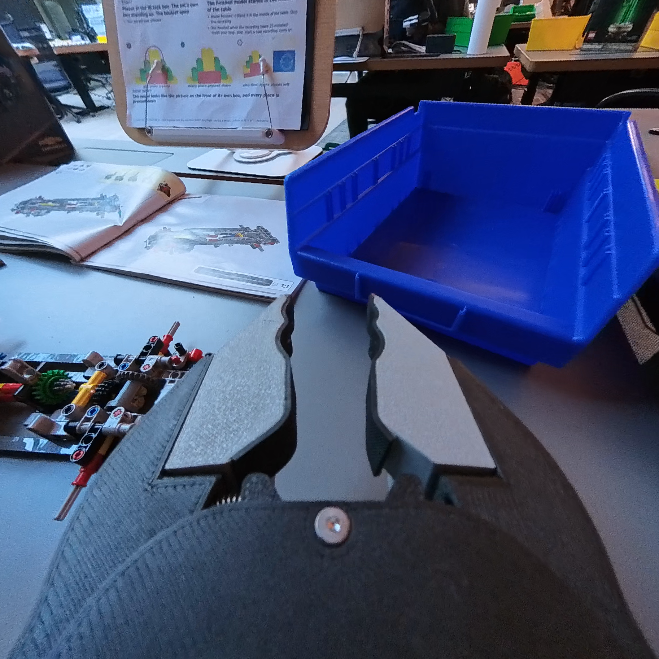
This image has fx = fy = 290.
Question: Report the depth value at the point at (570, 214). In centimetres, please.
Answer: 29.7 centimetres

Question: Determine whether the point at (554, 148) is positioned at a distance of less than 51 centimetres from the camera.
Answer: Yes

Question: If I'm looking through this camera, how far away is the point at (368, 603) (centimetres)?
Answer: 4.2 centimetres

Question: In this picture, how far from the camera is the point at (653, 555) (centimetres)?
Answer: 13.5 centimetres

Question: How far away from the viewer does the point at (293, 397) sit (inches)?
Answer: 3.4 inches

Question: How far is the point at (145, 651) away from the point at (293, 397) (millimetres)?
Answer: 54 millimetres

